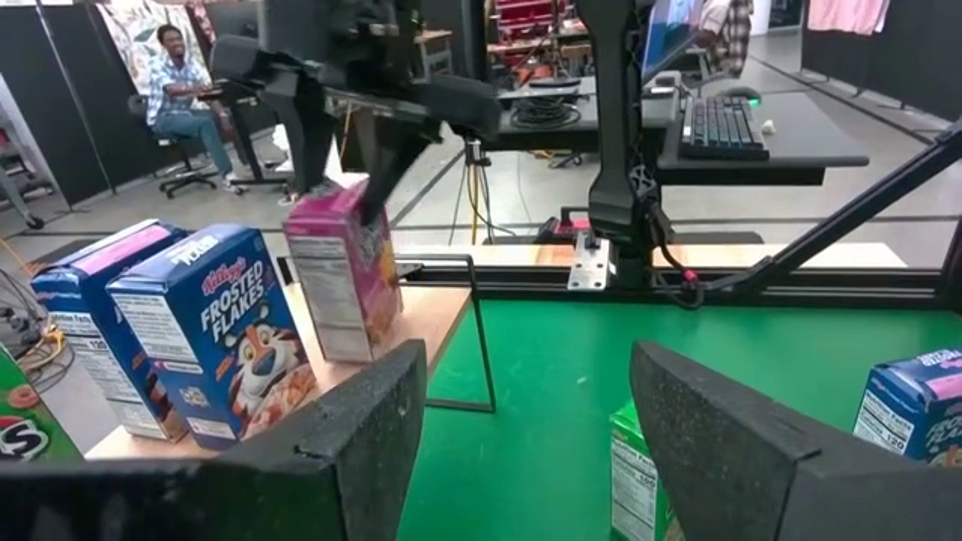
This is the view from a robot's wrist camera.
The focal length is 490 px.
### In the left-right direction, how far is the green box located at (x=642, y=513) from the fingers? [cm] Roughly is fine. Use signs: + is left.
-10

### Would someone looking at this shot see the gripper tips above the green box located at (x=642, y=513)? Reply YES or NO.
YES

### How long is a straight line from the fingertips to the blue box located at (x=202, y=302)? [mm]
215

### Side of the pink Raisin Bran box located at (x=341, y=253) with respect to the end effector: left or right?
left

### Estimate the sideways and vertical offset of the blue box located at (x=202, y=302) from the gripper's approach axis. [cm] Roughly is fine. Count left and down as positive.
(16, 5)

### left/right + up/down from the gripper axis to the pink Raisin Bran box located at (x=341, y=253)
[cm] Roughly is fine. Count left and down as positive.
(10, 4)

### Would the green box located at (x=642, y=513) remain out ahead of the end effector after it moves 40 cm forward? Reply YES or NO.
NO

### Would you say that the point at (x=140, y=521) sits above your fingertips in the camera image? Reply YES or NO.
NO

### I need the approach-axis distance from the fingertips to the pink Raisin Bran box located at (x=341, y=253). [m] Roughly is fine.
0.19

